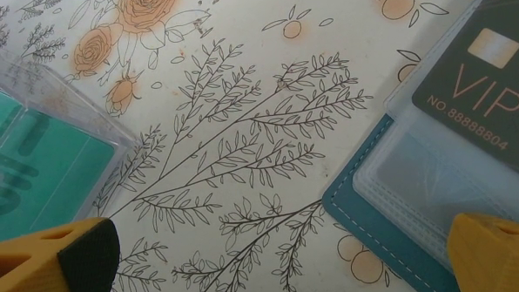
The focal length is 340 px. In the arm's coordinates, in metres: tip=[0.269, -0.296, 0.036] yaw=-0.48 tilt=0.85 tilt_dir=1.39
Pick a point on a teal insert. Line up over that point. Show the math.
Teal insert: at (43, 158)
Spot straight below the gripper: (309, 233)
Offset right in the image ≈ -0.101 m
Offset up in the image ≈ 0.030 m
Image right, in the arm's axes = (cos(yaw), sin(yaw)) = (cos(-0.48), sin(-0.48)) = (0.887, -0.462)
Image up, in the arm's axes = (-sin(yaw), cos(yaw)) = (0.462, 0.887)
Move = offset right * image right + offset up * image up = -0.101 * (0.887, -0.462) + 0.030 * (0.462, 0.887) = (-0.076, 0.073) m
Goal = tip + move = (0.269, -0.296) + (-0.076, 0.073) = (0.193, -0.223) m
Distance to move = sqrt((-0.076)^2 + 0.073^2) = 0.105 m
Lined up to begin with (within 0.02 m)? 0.105 >= 0.02, so no
